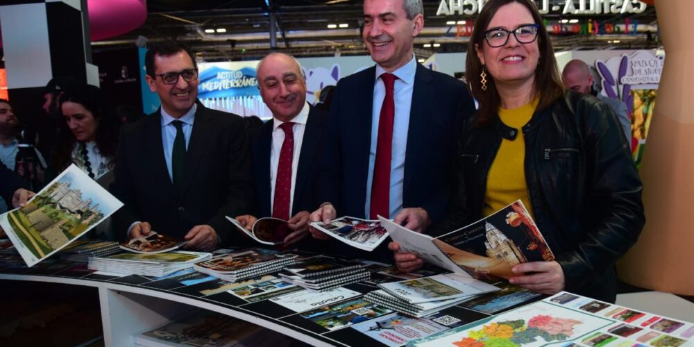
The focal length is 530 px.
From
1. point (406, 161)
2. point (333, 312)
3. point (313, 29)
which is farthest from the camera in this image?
point (313, 29)

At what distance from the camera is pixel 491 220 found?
1.41m

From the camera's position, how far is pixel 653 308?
2.96 metres

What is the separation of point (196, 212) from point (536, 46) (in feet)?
5.51

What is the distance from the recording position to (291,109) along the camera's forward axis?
2662mm

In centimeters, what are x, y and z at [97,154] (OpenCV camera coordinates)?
(-145, -11, 309)

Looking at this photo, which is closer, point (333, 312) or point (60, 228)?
point (333, 312)

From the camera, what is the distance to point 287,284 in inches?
68.7

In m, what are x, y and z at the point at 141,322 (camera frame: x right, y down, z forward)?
(-0.78, 0.57, 2.03)

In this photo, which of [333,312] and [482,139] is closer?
[333,312]

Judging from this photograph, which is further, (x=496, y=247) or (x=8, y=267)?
(x=8, y=267)

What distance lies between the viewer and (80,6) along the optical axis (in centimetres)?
423

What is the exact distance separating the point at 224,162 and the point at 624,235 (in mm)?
1817

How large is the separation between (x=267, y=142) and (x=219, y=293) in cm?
115

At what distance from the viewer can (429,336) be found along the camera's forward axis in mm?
1153

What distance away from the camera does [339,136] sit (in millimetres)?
2332

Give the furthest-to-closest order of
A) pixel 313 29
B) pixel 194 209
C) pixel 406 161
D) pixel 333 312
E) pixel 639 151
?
1. pixel 313 29
2. pixel 639 151
3. pixel 194 209
4. pixel 406 161
5. pixel 333 312

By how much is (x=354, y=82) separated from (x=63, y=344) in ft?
5.57

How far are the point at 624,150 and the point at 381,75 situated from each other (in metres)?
1.01

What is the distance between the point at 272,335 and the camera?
2.08 meters

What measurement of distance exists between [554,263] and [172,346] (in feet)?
4.30

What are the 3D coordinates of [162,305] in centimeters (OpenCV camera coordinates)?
(-73, 52, 211)

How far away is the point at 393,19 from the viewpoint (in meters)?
2.08
